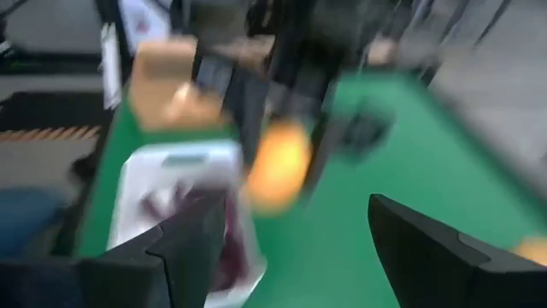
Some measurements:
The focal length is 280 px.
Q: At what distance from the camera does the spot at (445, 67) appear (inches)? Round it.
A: It's 111 inches away.
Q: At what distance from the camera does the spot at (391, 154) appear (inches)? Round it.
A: It's 21 inches away.
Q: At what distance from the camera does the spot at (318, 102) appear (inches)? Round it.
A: It's 10 inches away.
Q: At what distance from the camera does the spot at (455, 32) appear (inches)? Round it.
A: It's 136 inches away.
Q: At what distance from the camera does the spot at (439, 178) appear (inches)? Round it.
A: It's 20 inches away.
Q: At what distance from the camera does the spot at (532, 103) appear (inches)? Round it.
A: It's 98 inches away.
